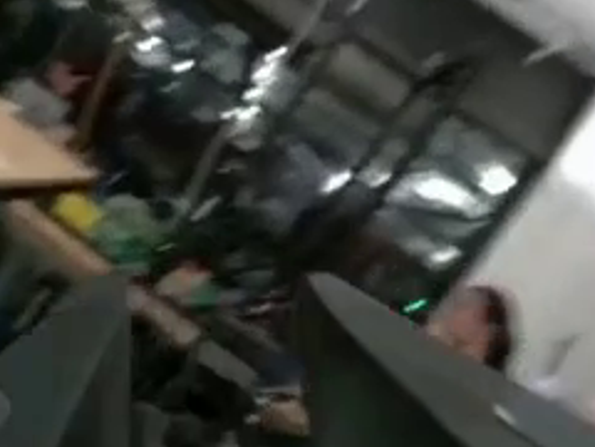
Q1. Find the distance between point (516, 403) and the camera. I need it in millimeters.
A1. 75 millimeters.

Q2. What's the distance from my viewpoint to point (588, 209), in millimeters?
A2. 4338 millimeters.

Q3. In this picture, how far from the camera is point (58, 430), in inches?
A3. 2.5 inches.

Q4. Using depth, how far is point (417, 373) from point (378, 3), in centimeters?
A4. 449.5 centimeters.

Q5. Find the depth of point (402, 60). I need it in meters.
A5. 4.363 meters.

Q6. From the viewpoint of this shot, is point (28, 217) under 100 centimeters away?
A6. No.

